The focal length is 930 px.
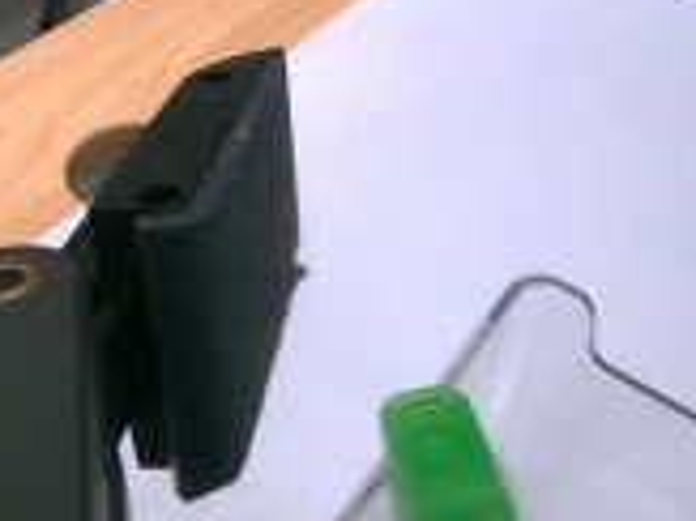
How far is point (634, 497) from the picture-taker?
0.196 meters

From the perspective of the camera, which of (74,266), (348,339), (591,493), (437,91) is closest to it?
(74,266)

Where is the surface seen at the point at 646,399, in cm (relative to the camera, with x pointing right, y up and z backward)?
(5.8, -2.7, -17.5)

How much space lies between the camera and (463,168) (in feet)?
1.109

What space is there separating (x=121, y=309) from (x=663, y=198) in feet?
0.946

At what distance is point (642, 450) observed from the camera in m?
0.184

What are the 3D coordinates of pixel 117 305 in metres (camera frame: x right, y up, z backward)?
(-0.020, -0.004, -0.084)

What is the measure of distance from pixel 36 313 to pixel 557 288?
0.113m

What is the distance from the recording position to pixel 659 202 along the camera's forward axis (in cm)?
33.4

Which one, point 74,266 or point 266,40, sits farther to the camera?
point 266,40

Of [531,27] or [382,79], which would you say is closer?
[382,79]

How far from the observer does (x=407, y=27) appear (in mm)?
395

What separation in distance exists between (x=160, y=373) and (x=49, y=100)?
31.6 centimetres

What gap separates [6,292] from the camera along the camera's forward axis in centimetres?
7.9

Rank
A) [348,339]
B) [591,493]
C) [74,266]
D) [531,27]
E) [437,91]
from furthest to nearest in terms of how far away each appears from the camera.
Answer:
[531,27]
[437,91]
[348,339]
[591,493]
[74,266]

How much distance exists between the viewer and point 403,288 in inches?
11.79

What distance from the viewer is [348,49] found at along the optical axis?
1.249ft

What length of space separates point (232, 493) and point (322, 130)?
14.7cm

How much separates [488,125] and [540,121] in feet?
0.071

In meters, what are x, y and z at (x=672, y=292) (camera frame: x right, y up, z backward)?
(0.110, -0.011, -0.305)

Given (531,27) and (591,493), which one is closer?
(591,493)

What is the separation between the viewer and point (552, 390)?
18.9cm

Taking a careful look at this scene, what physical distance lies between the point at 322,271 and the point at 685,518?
0.147 m
